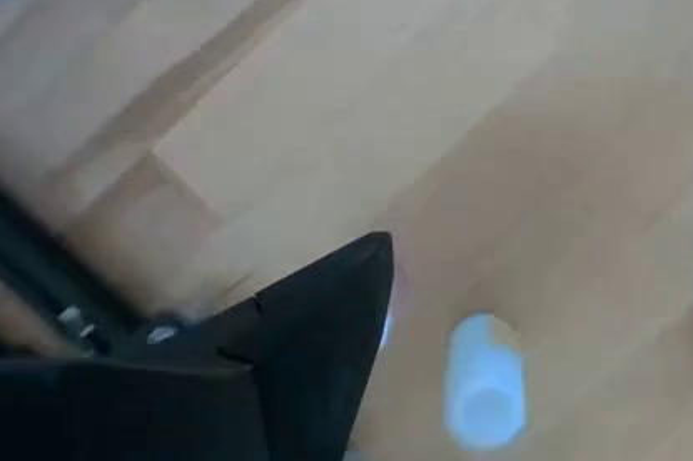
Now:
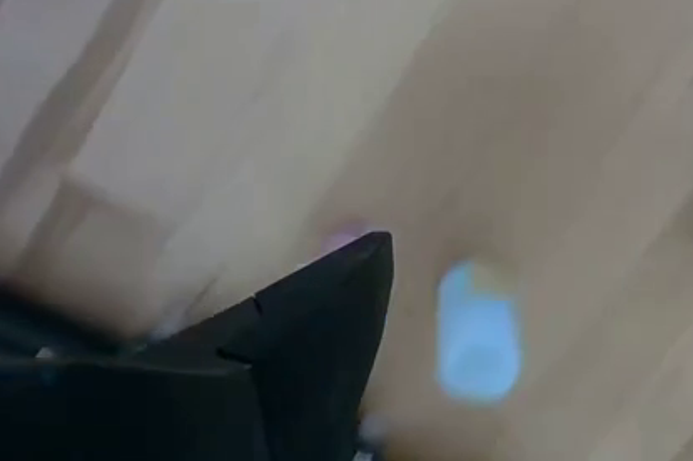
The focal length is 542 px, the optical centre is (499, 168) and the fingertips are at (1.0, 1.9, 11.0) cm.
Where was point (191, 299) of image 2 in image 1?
[218, 292]
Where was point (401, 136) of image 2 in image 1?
[451, 188]
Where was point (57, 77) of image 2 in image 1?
[170, 64]
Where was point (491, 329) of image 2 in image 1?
[504, 379]
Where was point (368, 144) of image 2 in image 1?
[420, 189]
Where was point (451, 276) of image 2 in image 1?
[469, 322]
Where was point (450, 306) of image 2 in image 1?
[464, 351]
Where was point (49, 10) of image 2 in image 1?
[185, 9]
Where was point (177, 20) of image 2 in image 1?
[291, 40]
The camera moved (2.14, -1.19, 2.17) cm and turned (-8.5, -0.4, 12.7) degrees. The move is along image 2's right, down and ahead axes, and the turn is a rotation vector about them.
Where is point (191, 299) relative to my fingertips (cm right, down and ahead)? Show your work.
Same point in image 1: (218, 292)
Lens distortion: small
Corrected for the turn = (218, 292) rotated by (8.5, 0.4, -12.7) degrees = (255, 266)
Shift in x = 255 - 191 = 64 px
Pixels from centre = 255 - 499 = -244 px
Depth = (focal length * move right - pixels from centre * move ahead) / shift = (542 * 2.14 - (-244) * 2.17) / 64 = (1159.88 - (-529.48)) / 64 = 1689.36 / 64 = 26.4 cm
Right of the camera: about -15.2 cm
Down from the camera: about 6.5 cm
Offset = (right, down, depth) - fingertips = (-15.2, 6.5, 26.4) - (1.0, 1.9, 11.0) = (-16.2, 4.6, 15.4) cm
Between the fingers? no
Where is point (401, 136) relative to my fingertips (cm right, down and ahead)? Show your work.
Same point in image 1: (451, 188)
Lens distortion: small
Corrected for the turn = (451, 188) rotated by (8.5, 0.4, -12.7) degrees = (451, 118)
Shift in x = 451 - 401 = 50 px
Pixels from centre = 451 - 499 = -48 px
Depth = (focal length * move right - pixels from centre * move ahead) / shift = (542 * 2.14 - (-48) * 2.17) / 50 = (1159.88 - (-104.16)) / 50 = 1264.04 / 50 = 25.3 cm
Right of the camera = (x - centre x) * depth / focal length = (401 - 499) * 25.3 / 542 = -4.6 cm
Down from the camera = (y - centre y) * depth / focal length = (136 - 168) * 25.3 / 542 = -1.5 cm
Offset = (right, down, depth) - fingertips = (-4.6, -1.5, 25.3) - (1.0, 1.9, 11.0) = (-5.6, -3.4, 14.3) cm
Between the fingers? no
